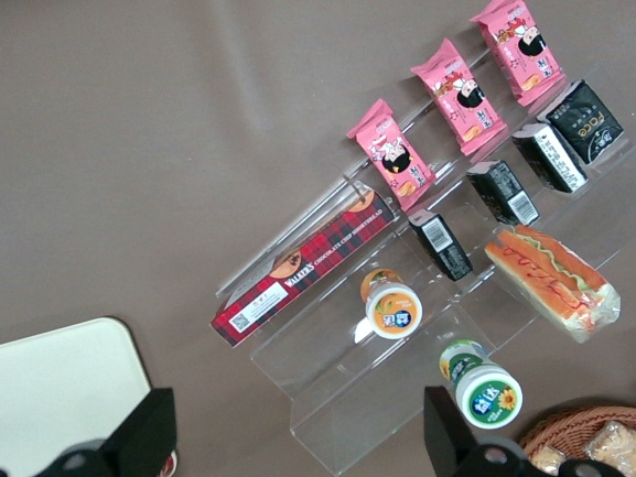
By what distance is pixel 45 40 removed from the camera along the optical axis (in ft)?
1.78

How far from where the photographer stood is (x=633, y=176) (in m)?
0.56

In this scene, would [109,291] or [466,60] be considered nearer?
[466,60]

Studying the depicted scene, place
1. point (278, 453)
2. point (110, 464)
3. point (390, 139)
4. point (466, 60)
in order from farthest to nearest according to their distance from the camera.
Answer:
point (278, 453) > point (466, 60) > point (390, 139) > point (110, 464)

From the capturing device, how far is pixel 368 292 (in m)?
0.47

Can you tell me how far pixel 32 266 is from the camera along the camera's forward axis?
23.27 inches

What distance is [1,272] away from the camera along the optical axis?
1.946 feet

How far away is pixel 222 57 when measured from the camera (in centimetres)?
54.4

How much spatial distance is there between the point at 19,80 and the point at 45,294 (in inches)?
11.18

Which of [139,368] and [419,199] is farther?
[139,368]

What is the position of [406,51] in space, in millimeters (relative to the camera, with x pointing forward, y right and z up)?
(539, 112, 239)

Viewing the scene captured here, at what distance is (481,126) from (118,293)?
0.52 m

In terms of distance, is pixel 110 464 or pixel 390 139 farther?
pixel 390 139

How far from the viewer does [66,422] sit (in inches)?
24.66

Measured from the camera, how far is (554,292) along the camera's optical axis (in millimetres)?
350

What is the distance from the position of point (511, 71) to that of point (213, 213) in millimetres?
407

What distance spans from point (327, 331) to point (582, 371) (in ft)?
1.25

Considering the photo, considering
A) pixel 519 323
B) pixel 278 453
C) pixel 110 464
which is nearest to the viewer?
pixel 110 464

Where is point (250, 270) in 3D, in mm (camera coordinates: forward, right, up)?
(585, -92, -44)

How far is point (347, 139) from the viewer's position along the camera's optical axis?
55.7cm

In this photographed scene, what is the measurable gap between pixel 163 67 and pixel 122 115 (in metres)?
0.08

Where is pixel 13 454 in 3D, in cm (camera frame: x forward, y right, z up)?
(63.6, -45.4, -32.3)

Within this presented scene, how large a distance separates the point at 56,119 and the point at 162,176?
0.15m
